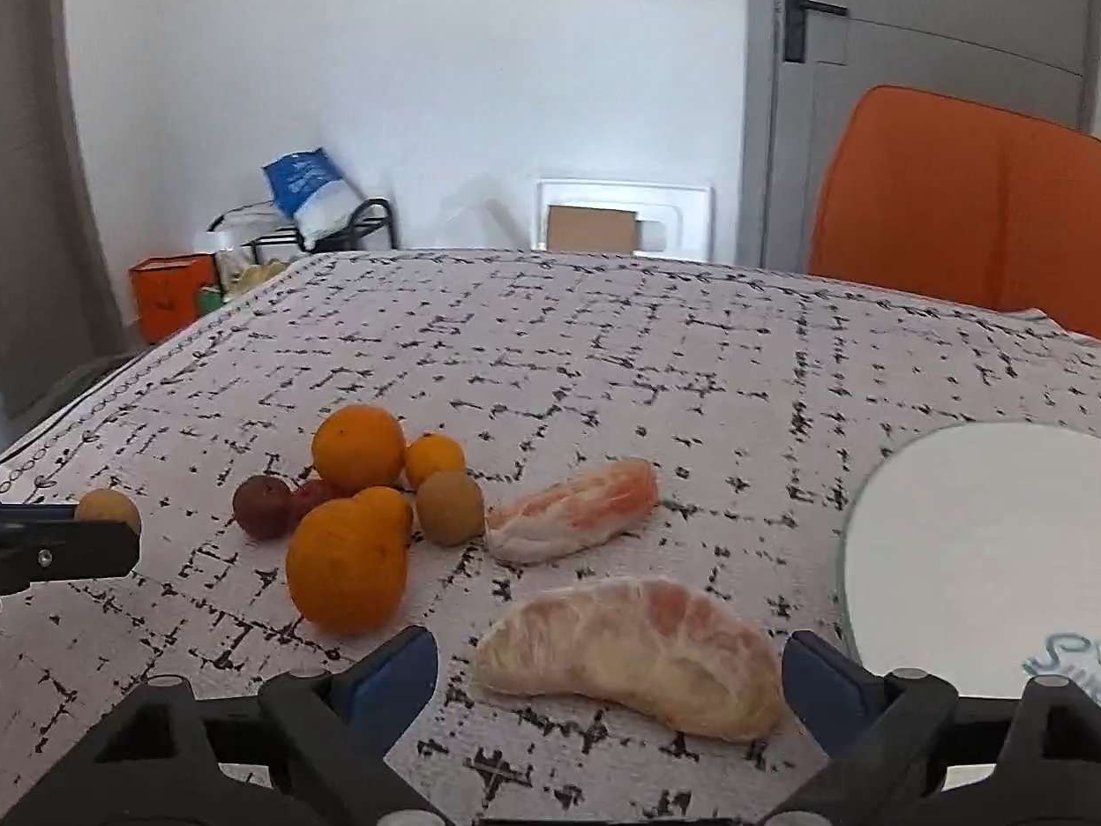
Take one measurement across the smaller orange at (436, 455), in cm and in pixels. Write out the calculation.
Physical size ≈ 2.3 cm
Edge pixels: (406, 468), (460, 446)
Apparent size = √((460 − 406)² + (468 − 446)²) = 58 px
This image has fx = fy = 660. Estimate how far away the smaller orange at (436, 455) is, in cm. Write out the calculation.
Distance from the camera = focal length × physical size / apparent size = 660 × 2.3 / 58 = 26.2 cm
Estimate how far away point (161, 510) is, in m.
0.249
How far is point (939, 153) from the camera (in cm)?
57.6
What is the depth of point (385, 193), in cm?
176.5
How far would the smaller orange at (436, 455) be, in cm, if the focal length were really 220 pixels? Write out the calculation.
Distance from the camera = focal length × physical size / apparent size = 220 × 2.3 / 58 = 8.7 cm
